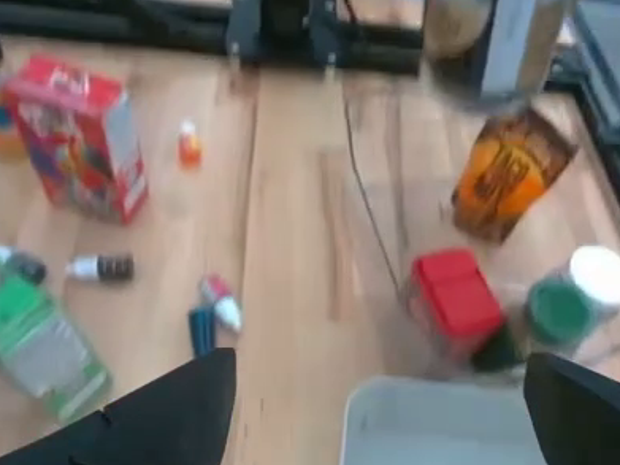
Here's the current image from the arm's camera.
[request] After a horizontal flip (left swapped with right), which half of the image would the orange packet at 522,151 be in, left or right?
[reply] left
[request] Which half of the photo could be discarded by mistake without losing the orange packet at 522,151, left or right?
[reply] left
